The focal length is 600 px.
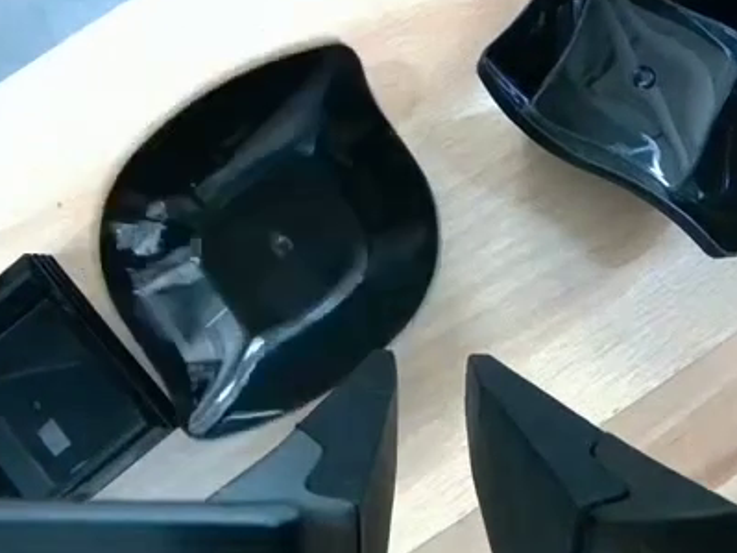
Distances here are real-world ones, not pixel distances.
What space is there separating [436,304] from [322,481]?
0.426 feet

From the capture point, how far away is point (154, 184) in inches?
6.43

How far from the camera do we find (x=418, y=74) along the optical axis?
18.8 centimetres

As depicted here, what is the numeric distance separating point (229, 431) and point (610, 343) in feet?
0.39

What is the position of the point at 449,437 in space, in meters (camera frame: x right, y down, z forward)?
(0.026, 0.051, 0.188)

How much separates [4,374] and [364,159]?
0.12 m

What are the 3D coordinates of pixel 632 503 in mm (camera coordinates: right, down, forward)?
(26, 22, 57)

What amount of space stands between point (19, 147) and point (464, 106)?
13.8 centimetres

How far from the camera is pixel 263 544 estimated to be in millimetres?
35

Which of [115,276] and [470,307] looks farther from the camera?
[470,307]

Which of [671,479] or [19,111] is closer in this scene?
[671,479]

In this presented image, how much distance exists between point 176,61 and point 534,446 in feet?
0.55

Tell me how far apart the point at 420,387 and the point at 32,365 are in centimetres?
11.2

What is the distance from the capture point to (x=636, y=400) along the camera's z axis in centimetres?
18.8

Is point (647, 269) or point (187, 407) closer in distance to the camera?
point (187, 407)

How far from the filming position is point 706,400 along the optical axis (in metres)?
0.34

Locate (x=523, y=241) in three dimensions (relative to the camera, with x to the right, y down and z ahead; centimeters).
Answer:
(4.9, -1.1, 18.8)

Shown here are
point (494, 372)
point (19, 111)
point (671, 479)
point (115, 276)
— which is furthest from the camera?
point (19, 111)

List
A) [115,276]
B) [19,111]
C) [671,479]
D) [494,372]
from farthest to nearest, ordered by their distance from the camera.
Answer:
[19,111]
[115,276]
[494,372]
[671,479]

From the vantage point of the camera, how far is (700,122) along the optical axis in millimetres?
177

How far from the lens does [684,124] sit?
0.18 metres

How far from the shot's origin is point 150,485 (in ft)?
0.61

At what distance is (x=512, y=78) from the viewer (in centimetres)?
15.9
